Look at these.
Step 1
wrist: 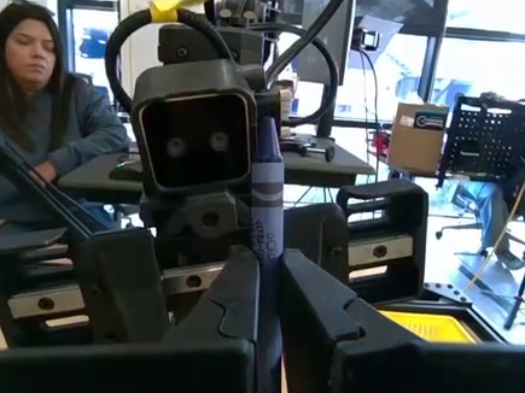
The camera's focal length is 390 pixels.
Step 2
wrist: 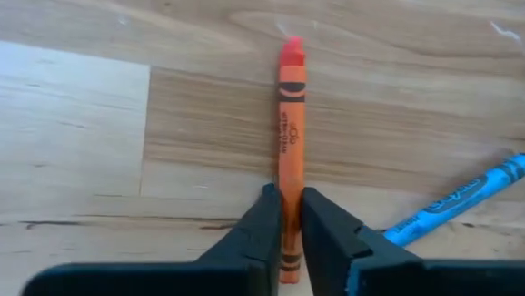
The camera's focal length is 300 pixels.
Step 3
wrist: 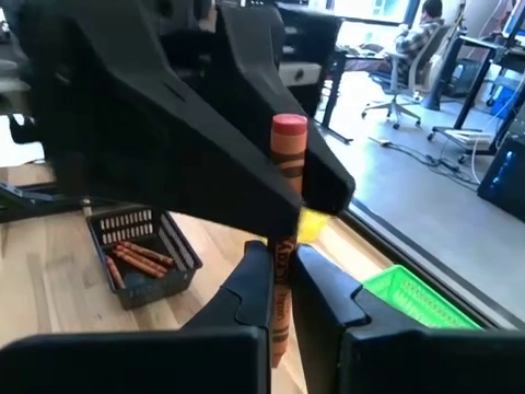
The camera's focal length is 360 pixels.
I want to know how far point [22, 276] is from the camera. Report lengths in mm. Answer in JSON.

{"result_mm": 453}

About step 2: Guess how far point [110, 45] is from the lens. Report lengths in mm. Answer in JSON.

{"result_mm": 92}

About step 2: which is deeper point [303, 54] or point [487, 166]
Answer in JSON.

{"result": "point [487, 166]"}

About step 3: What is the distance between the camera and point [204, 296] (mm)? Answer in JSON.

{"result_mm": 474}

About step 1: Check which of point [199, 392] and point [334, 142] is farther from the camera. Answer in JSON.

{"result": "point [334, 142]"}

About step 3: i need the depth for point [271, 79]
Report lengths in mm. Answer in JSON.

{"result_mm": 114}

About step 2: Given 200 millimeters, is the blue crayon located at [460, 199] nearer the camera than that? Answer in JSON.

{"result": true}

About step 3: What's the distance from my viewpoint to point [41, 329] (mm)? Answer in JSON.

{"result_mm": 395}

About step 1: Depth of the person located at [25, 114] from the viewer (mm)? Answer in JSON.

{"result_mm": 1175}

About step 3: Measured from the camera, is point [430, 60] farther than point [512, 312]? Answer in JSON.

{"result": true}

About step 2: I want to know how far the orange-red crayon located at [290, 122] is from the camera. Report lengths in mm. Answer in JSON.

{"result_mm": 99}

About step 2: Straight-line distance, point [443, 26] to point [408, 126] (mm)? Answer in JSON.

{"result_mm": 38}

